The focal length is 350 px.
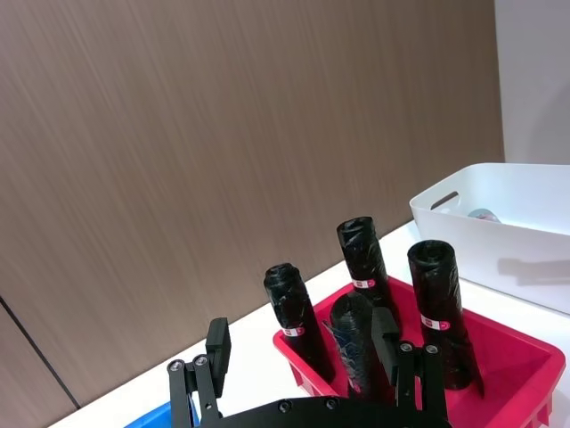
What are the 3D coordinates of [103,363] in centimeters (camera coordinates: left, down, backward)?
(27.2, 23.0, -51.8)

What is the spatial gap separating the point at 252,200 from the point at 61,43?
12.94 inches

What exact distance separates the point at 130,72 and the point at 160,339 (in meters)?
0.40

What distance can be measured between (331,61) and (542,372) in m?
0.51

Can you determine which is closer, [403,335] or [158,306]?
[403,335]

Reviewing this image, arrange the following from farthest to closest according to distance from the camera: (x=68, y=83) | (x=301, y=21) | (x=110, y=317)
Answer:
1. (x=301, y=21)
2. (x=110, y=317)
3. (x=68, y=83)

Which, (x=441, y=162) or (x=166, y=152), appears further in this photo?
(x=441, y=162)

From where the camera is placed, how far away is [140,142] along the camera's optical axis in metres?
0.49

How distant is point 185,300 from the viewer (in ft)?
1.83

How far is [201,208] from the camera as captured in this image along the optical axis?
1.787ft

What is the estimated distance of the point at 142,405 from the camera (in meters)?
0.48

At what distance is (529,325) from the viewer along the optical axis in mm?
424

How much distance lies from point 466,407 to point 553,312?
18.2 centimetres

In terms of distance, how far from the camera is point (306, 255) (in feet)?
2.13

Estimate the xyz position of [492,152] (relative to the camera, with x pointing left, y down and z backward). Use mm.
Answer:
(-499, -137, -839)

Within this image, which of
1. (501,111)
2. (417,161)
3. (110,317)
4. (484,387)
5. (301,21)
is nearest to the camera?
(484,387)

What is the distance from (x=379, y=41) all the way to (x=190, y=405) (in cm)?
65.8

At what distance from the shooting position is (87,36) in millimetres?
438

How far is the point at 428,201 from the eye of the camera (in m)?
0.58

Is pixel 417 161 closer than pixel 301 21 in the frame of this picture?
No

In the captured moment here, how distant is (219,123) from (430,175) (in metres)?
0.47

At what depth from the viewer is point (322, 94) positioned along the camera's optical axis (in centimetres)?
60.2

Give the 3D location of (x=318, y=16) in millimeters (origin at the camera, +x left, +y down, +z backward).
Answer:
(-53, -315, -571)
